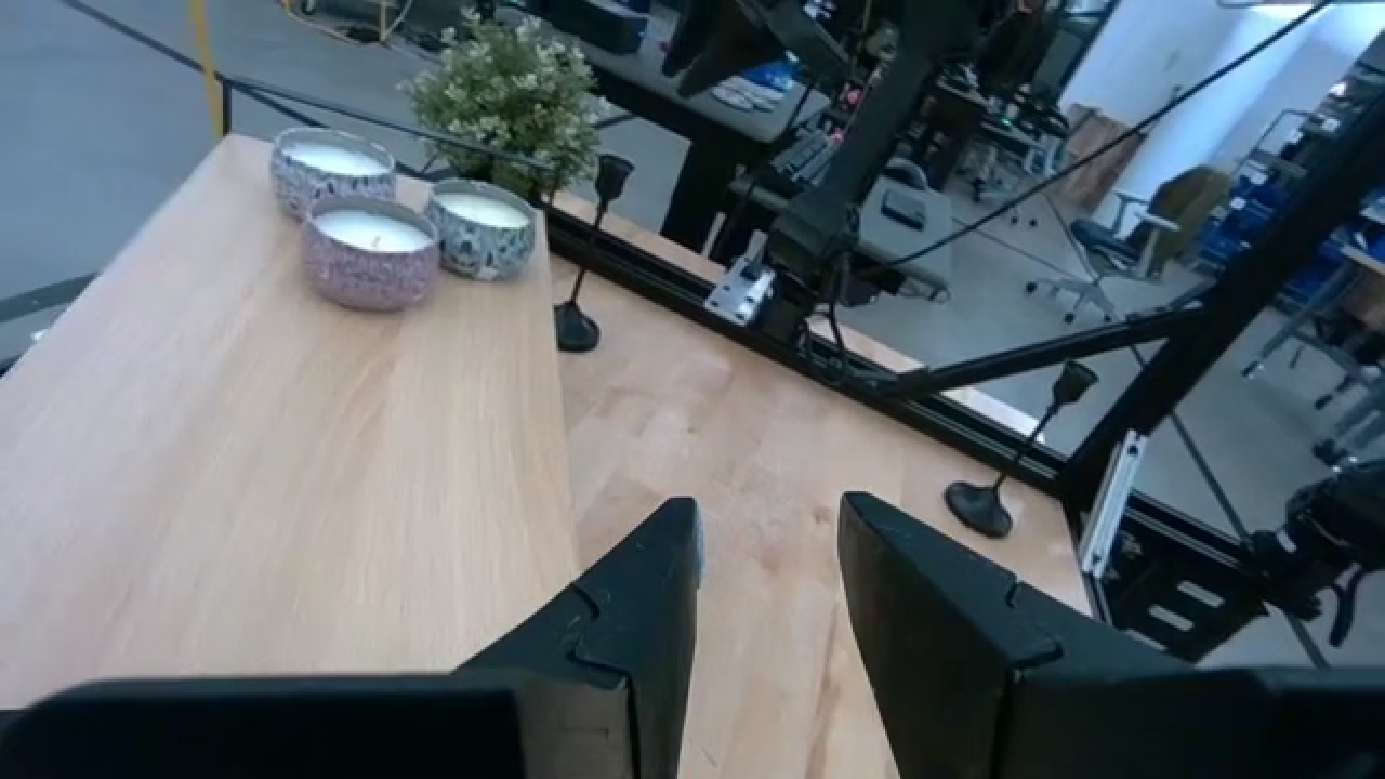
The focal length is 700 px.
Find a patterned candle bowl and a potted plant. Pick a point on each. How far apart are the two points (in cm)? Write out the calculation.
Patterned candle bowl: pixel (330, 163), depth ≈ 36.9 cm
Potted plant: pixel (503, 96), depth ≈ 60.8 cm
Difference across the image ≈ 14.1 cm
Depth difference = 60.8 - 36.9 = 23.9 cm
Straight-line distance = √(difference across the image² + depth difference²) = √(14.1² + 23.9²) = 27.7 cm
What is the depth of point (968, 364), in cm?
72.4
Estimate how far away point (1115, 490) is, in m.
0.685
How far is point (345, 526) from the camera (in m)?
0.236
